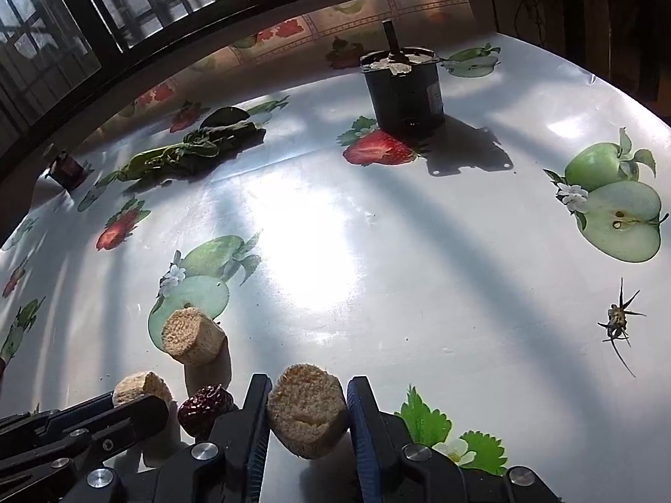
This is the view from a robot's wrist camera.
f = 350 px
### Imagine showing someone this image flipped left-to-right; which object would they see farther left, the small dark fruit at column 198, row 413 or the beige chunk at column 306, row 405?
the beige chunk

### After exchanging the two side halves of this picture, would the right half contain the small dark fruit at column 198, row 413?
yes

